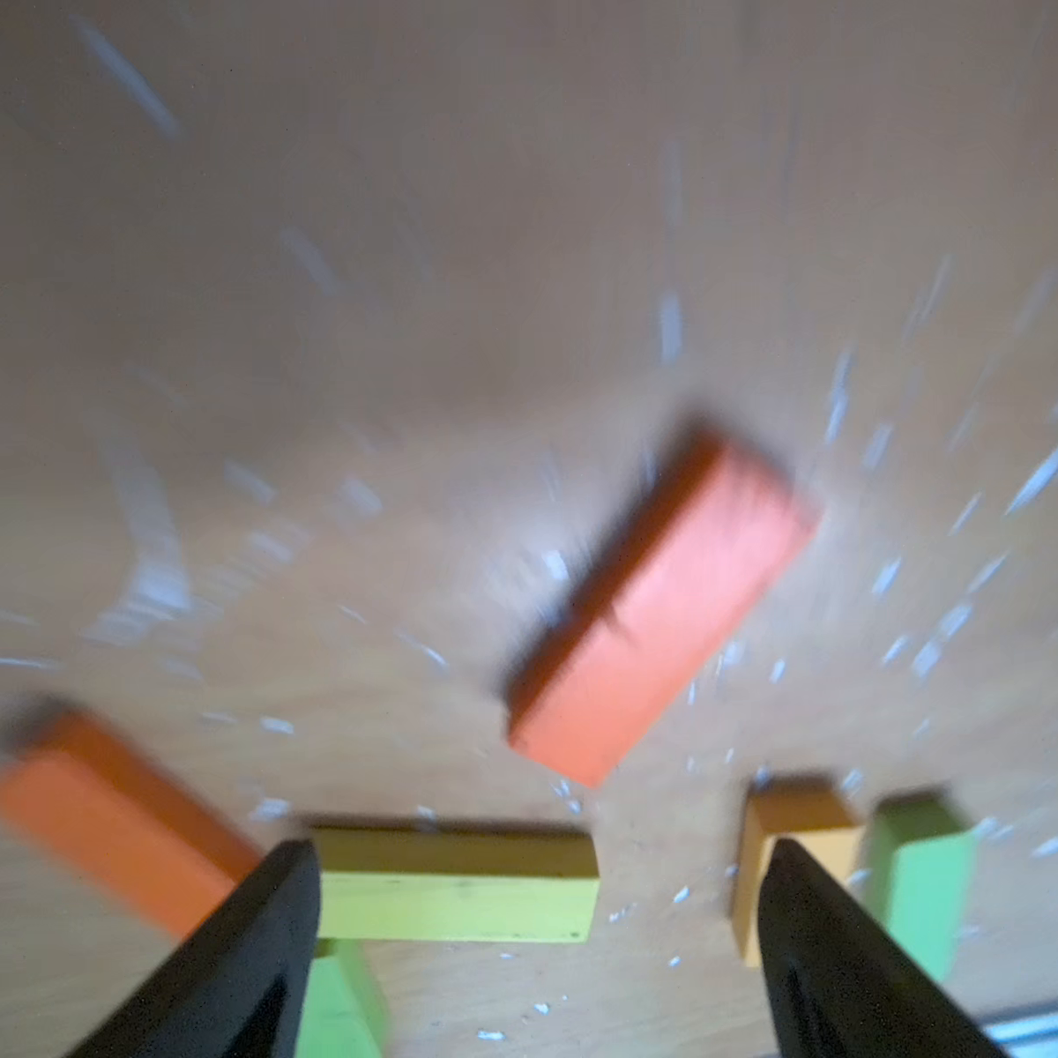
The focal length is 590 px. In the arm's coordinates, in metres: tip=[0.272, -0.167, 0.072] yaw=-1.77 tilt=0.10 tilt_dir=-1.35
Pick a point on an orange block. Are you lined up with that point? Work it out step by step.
Orange block: at (720, 531)
Going straight down, the gripper lands at: (504, 635)
Error right in the image ≈ 0.046 m
Error up in the image ≈ 0.033 m
Image right, in the arm's axes = (cos(yaw), sin(yaw)) = (cos(-1.77), sin(-1.77)) = (-0.198, -0.980)
Image up, in the arm's axes = (-sin(yaw), cos(yaw)) = (0.980, -0.198)
Move = error right × image right + error up × image up = 0.046 × (-0.198, -0.980) + 0.033 × (0.980, -0.198) = (0.023, -0.052) m
New position = tip + move = (0.272, -0.167) + (0.023, -0.052) = (0.295, -0.219) m
Distance to move = √(0.023² + (-0.052)²) = 0.057 m
Lined up (within 0.02 m)? 0.057 ≥ 0.02, so no
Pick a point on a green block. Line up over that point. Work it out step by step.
Green block: at (920, 831)
Going straight down, the gripper lands at: (504, 635)
Error right in the image ≈ 0.125 m
Error up in the image ≈ -0.069 m
Image right, in the arm's axes = (cos(yaw), sin(yaw)) = (cos(-1.77), sin(-1.77)) = (-0.198, -0.980)
Image up, in the arm's axes = (-sin(yaw), cos(yaw)) = (0.980, -0.198)
Move = error right × image right + error up × image up = 0.125 × (-0.198, -0.980) + (-0.069) × (0.980, -0.198) = (-0.092, -0.109) m
New position = tip + move = (0.272, -0.167) + (-0.092, -0.109) = (0.180, -0.276) m
Distance to move = √((-0.092)² + (-0.109)²) = 0.143 m
Lined up before the move (within 0.02 m)? 0.143 ≥ 0.02, so no
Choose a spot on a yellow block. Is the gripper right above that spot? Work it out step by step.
Yellow block: at (409, 883)
Going straight down, the gripper lands at: (504, 635)
Error right in the image ≈ -0.031 m
Error up in the image ≈ -0.074 m
Image right, in the arm's axes = (cos(yaw), sin(yaw)) = (cos(-1.77), sin(-1.77)) = (-0.198, -0.980)
Image up, in the arm's axes = (-sin(yaw), cos(yaw)) = (0.980, -0.198)
Move = error right × image right + error up × image up = -0.031 × (-0.198, -0.980) + (-0.074) × (0.980, -0.198) = (-0.066, 0.045) m
New position = tip + move = (0.272, -0.167) + (-0.066, 0.045) = (0.206, -0.122) m
Distance to move = √((-0.066)² + 0.045²) = 0.080 m
Lined up (within 0.02 m)? 0.080 ≥ 0.02, so no
